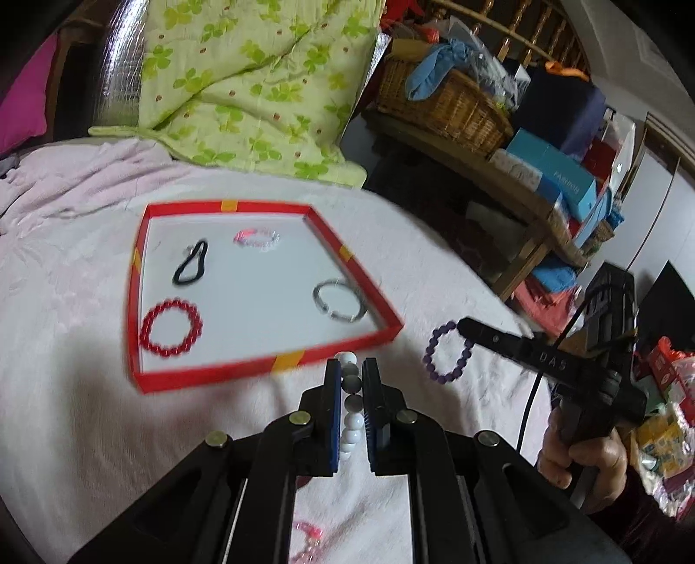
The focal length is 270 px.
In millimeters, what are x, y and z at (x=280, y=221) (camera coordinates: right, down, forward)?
(-102, -117, 388)

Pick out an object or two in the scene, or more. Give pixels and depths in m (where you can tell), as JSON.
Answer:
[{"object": "white bead bracelet", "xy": [351, 417]}, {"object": "red tray", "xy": [209, 373], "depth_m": 0.170}]

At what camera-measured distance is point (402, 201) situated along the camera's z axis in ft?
3.54

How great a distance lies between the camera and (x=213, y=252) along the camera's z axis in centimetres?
28.6

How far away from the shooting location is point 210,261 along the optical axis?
10.71 inches

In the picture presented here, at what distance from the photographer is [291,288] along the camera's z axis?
0.956 ft

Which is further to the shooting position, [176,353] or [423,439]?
[176,353]

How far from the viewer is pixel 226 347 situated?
21.0 centimetres

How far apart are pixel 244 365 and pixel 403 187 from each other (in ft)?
3.55

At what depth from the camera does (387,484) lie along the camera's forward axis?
0.572 feet

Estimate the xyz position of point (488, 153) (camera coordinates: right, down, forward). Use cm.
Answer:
(43.6, -44.6, 65.5)

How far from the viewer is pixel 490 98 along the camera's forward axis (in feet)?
1.66

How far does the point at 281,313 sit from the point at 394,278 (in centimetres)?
20.8

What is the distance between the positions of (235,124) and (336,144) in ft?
1.20

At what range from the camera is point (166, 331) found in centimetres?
19.2

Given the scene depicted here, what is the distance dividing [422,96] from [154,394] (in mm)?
782

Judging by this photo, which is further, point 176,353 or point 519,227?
point 519,227

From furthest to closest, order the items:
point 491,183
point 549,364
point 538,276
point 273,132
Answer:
point 538,276
point 273,132
point 491,183
point 549,364
